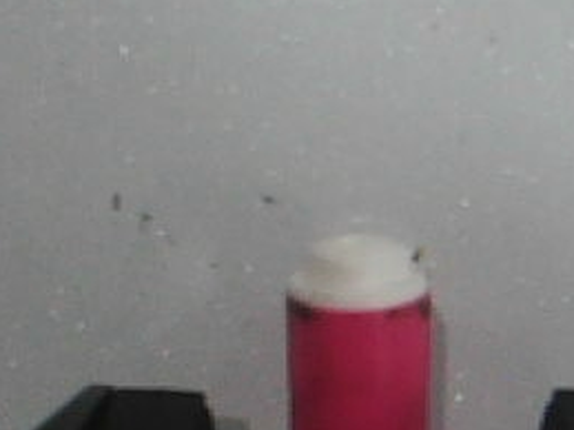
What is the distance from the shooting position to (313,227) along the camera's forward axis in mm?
121

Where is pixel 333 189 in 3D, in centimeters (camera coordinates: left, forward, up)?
(-0.5, 12.0, 0.3)

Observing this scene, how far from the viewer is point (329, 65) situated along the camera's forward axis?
4.65 inches

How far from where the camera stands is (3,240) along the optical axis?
0.413 ft

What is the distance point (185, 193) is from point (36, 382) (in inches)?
1.10

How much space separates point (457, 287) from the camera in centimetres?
12.0

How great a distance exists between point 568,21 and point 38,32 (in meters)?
0.057

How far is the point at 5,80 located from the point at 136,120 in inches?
0.58

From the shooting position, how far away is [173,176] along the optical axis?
0.122 metres

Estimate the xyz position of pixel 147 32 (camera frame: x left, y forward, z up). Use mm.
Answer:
(15, 120, 20)

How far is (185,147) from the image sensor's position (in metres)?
0.122

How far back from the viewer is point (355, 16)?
0.117 m

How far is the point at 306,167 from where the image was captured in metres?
0.120

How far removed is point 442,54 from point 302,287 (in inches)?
1.15

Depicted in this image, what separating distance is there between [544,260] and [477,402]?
18 millimetres

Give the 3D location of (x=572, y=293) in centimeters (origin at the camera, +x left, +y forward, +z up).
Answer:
(-3.2, 11.8, -0.9)

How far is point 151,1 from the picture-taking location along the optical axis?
0.393ft

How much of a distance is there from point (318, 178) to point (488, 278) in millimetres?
22
